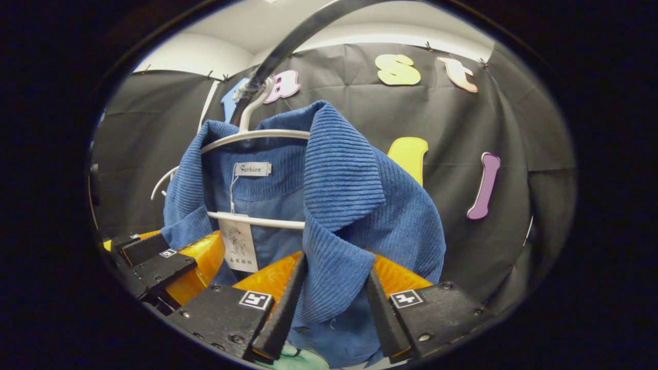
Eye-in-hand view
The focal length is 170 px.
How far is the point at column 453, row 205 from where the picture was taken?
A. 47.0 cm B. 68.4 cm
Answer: A
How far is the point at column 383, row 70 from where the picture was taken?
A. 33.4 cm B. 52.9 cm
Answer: B
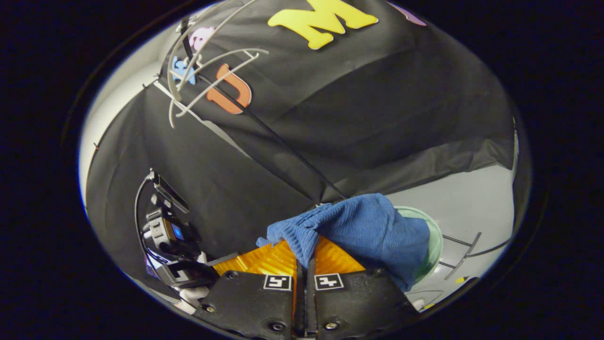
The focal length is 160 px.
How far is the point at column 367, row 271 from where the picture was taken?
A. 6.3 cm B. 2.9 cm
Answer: A
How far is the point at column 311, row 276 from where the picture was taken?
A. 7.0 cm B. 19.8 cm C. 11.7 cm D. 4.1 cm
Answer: A
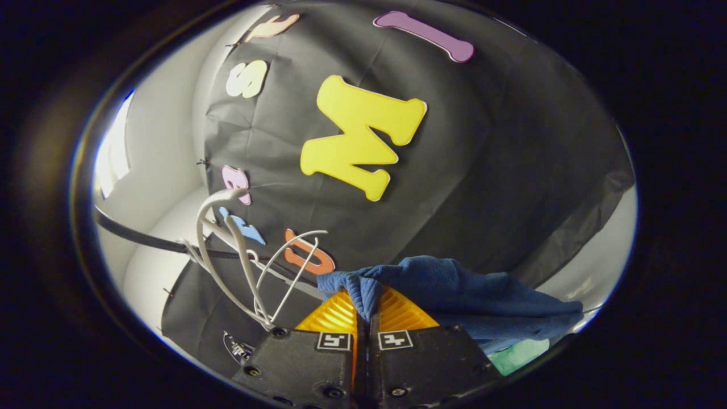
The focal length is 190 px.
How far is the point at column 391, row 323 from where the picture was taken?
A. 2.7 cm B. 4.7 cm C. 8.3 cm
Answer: C
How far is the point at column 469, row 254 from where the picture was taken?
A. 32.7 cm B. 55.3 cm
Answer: B
